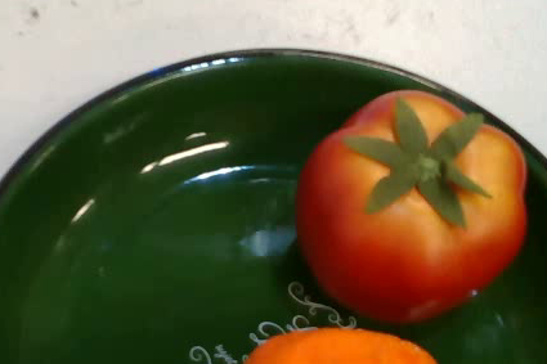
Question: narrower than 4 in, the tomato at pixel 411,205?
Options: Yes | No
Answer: Yes

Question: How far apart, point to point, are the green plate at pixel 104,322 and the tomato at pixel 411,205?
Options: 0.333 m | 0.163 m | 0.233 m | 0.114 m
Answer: 0.114 m

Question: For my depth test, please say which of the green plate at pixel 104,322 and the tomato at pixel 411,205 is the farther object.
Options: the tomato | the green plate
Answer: the green plate

